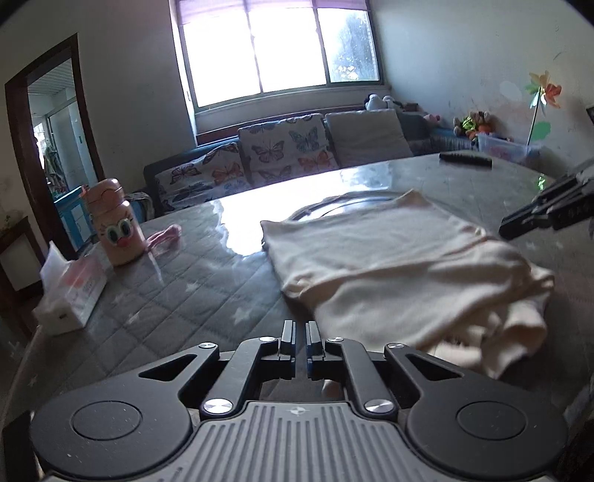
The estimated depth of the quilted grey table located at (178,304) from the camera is 30 centimetres.
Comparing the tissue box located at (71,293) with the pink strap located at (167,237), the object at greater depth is the pink strap.
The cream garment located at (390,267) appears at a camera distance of 26 centimetres.
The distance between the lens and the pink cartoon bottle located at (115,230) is 39 centimetres.
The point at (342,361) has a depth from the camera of 10 centimetres.
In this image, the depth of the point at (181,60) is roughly 172 centimetres.
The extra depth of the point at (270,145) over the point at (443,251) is 142 centimetres.
